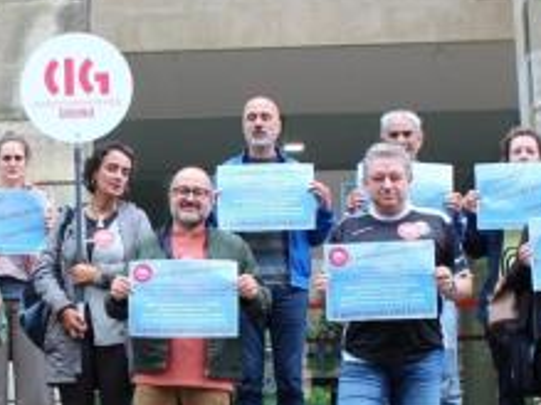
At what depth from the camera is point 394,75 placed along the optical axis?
1761cm

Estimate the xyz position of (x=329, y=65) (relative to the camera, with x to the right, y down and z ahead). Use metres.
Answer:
(0.60, -1.40, 17.22)

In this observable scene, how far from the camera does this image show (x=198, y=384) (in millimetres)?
7998

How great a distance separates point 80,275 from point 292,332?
1.40m

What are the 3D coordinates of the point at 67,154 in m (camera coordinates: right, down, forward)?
(-1.48, -0.35, 12.07)

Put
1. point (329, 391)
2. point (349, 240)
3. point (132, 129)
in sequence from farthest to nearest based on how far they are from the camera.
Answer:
point (132, 129) → point (329, 391) → point (349, 240)

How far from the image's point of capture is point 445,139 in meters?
19.5

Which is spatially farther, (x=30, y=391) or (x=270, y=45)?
(x=270, y=45)

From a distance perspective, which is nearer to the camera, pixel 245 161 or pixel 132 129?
pixel 245 161

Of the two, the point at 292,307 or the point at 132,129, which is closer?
the point at 292,307

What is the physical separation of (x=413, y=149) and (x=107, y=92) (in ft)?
5.75

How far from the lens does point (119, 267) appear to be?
8598 mm

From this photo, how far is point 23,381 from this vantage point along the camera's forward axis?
9.28 meters

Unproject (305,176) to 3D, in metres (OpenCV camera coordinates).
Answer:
(0.18, -0.14, 9.06)

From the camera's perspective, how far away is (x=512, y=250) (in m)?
9.29

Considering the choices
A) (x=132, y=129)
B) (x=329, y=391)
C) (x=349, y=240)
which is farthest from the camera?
(x=132, y=129)

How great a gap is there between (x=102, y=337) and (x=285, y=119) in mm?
10568

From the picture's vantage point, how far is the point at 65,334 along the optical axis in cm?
860

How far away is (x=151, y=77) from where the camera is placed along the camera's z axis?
1743 cm

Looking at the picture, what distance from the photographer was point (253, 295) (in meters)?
8.18

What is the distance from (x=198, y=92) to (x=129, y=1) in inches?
73.0

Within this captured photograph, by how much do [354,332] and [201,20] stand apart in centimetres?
878

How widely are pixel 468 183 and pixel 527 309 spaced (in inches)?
460
